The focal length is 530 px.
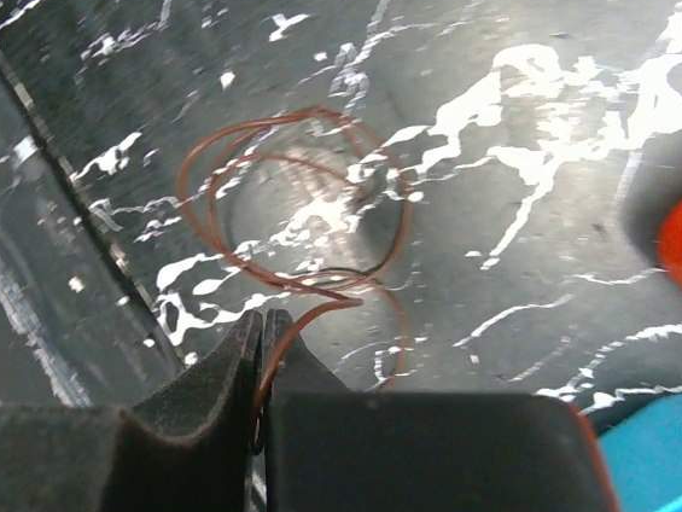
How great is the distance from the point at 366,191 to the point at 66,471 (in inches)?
8.29

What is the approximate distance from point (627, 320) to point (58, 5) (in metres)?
0.290

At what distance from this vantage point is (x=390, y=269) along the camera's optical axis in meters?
0.242

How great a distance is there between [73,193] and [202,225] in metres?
0.073

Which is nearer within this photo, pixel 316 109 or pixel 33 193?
pixel 316 109

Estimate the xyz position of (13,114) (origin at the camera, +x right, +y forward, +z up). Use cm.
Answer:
(-16.8, 25.2, 7.3)

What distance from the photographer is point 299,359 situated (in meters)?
0.101

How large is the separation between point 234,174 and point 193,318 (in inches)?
3.08

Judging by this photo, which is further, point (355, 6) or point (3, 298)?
point (3, 298)

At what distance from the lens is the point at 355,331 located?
25.2 cm

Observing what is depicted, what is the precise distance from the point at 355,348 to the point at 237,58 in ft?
0.473

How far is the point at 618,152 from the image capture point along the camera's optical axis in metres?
0.215

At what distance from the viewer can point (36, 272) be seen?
27.3cm

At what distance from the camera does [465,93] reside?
0.217 meters

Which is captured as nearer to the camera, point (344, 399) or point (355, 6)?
point (344, 399)

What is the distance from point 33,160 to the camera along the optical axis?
257 mm

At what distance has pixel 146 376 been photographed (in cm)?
28.0

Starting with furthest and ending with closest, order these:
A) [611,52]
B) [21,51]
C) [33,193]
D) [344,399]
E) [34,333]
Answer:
[34,333] > [33,193] > [21,51] > [611,52] > [344,399]

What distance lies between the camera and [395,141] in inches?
8.91

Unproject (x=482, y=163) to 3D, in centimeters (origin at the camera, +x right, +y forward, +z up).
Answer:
(5.8, 22.4, 3.8)

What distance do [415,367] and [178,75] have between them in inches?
6.89

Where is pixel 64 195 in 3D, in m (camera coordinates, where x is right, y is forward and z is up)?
(-0.144, 0.259, 0.032)

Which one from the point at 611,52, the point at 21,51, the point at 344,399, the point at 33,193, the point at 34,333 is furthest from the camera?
the point at 34,333
